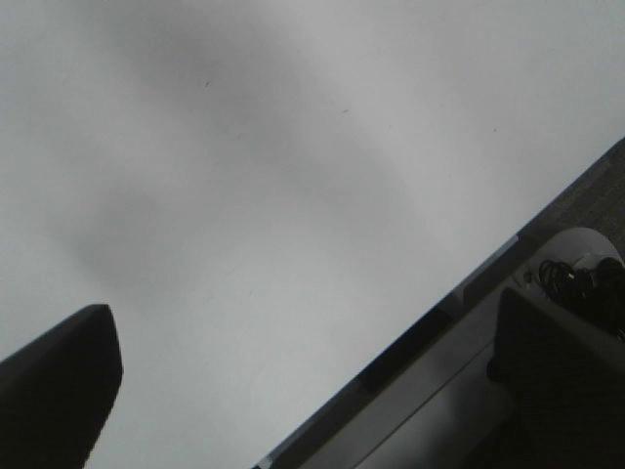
Which sits further from the lens, the surface at <100, 84> or the surface at <353, 256>? -> surface at <353, 256>
Work out how far the surface at <113, 206> is from the camera's viewpoint. I need it in cm. A rough figure will do. Leave out the unit. -> 21
does the surface at <220, 304> sit further than 10 cm away from the lens -> yes
how far away is the surface at <49, 118> from the surface at <252, 386>
I need it in cm. A rough figure will do. Leave out the unit. -> 15
Compute the depth of the surface at <252, 386> in camera coordinates. I need it in cm. A rough figure will do. Leave out the unit. -> 24
Estimate the true distance between the surface at <353, 256> and the surface at <113, 206>. I need it in cm. A rough figure will do. Leave out the unit. -> 12
Is the camera more than 40 cm away from the surface at <49, 118>? -> no
Estimate the distance between the camera and the surface at <223, 366>. I need it in cm. A rough figure will do. Leave out the unit. -> 23
